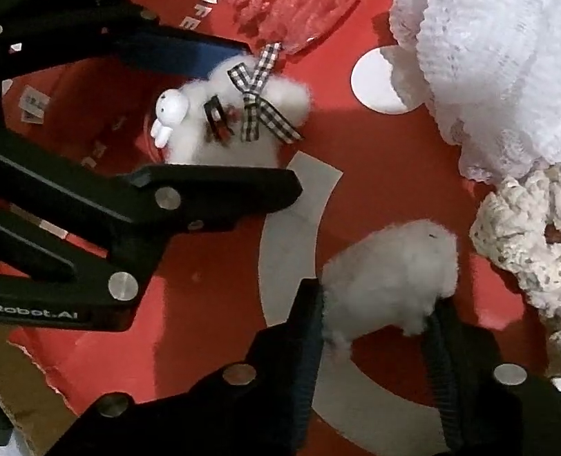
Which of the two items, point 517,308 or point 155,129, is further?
point 155,129

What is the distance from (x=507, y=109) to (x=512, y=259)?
3.9cm

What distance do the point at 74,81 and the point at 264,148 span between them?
12.7 centimetres

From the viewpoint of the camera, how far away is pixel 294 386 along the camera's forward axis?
81 millimetres

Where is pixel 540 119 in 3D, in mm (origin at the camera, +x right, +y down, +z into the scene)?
(62, -26, 86)

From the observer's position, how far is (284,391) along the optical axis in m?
0.080

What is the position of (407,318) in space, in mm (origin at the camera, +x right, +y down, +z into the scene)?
(31, 24, 103)

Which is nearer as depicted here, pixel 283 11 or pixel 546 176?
pixel 546 176

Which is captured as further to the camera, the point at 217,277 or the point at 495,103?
the point at 217,277

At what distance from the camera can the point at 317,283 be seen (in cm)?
11.9

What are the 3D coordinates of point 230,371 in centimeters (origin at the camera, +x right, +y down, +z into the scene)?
(-1.1, 2.9, 8.5)

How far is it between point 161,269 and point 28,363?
0.253 ft

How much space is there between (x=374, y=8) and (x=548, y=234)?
121 millimetres

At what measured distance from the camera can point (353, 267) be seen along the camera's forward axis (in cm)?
11.5

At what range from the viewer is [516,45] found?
8.2 cm

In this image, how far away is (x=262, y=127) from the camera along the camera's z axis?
5.61 inches

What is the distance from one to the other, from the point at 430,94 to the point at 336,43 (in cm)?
6.5

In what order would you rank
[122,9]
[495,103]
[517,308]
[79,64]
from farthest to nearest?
1. [79,64]
2. [122,9]
3. [517,308]
4. [495,103]

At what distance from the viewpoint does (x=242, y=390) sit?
79 millimetres

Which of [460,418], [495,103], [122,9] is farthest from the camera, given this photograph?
[122,9]

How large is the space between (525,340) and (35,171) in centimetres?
14.3

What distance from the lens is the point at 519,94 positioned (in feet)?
0.284

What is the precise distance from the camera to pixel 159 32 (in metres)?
0.144
